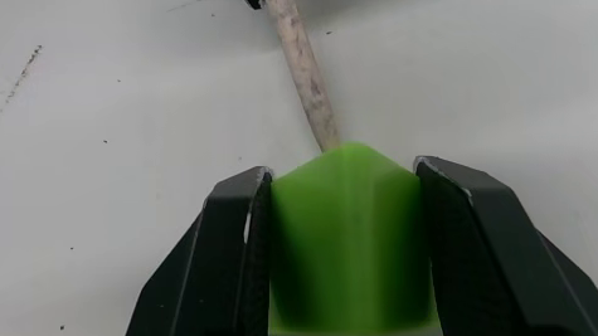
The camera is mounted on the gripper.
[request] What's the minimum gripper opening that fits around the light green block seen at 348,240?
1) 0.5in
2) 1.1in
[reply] 2)
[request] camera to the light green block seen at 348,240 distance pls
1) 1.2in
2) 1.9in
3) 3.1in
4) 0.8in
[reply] 3)
